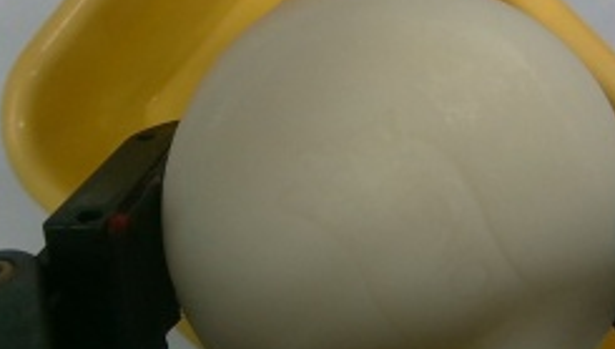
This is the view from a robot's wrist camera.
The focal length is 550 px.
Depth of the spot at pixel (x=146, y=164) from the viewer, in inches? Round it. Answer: Roughly 3 in.
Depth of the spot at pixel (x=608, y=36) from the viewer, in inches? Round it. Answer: Roughly 5 in.
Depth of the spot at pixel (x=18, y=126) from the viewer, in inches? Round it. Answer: Roughly 4 in.
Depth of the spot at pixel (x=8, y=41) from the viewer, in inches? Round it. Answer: Roughly 6 in.
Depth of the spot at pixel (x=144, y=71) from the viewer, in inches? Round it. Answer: Roughly 5 in.
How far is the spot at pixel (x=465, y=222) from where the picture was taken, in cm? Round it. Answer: It's about 6 cm away.
